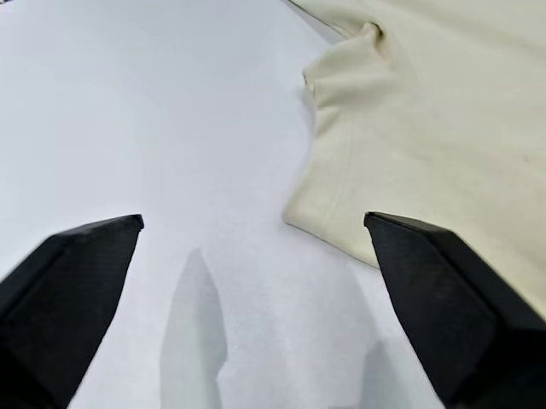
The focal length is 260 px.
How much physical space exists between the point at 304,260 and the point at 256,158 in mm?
74

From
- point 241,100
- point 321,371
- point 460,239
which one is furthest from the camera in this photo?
point 241,100

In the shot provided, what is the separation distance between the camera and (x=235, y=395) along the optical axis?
0.110 meters

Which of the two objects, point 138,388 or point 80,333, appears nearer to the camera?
point 80,333

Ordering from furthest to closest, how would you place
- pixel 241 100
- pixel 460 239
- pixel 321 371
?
pixel 241 100
pixel 321 371
pixel 460 239

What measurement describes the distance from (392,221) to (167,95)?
0.631 feet

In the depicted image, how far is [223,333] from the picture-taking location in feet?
0.404

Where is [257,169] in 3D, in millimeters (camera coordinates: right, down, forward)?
(-10, -30, 165)

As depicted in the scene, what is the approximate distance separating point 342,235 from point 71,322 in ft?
0.381

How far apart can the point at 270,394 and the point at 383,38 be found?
10.05 inches

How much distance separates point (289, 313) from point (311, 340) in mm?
15

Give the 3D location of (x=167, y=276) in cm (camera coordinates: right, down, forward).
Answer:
(-5.6, 3.1, 13.8)

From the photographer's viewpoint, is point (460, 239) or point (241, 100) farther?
point (241, 100)

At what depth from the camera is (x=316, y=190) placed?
152mm

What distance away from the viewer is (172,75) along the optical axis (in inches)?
8.30

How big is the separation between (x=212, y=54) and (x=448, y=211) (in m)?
0.216

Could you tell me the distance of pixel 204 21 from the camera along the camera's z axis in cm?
24.5

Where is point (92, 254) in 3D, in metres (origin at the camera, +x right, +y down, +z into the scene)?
(-0.051, 0.010, 0.073)

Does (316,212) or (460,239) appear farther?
(316,212)

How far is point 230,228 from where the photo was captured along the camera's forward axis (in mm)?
148

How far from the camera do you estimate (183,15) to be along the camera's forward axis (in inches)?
10.03

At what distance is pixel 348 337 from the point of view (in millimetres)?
118

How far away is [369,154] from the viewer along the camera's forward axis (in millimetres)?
163
